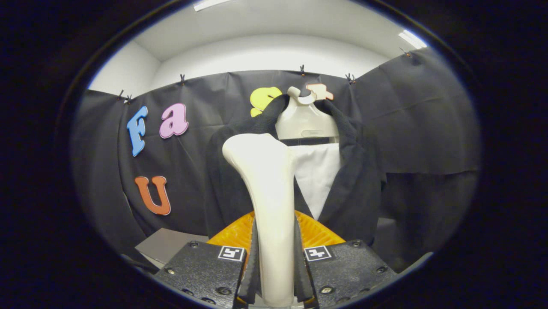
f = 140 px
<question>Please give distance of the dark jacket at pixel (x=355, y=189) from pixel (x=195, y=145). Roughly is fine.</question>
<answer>27 in.</answer>
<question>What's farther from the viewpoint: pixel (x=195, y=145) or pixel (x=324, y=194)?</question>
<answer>Pixel (x=195, y=145).</answer>
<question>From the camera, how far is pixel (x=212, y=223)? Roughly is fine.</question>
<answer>8 in.</answer>
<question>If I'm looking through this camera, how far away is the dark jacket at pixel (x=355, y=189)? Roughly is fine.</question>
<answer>9 in.</answer>
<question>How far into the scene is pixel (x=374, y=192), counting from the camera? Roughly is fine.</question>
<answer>10 in.</answer>
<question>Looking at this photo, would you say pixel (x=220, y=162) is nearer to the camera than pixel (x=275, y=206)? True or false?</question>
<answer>False.</answer>
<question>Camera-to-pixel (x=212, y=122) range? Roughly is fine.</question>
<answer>24 in.</answer>
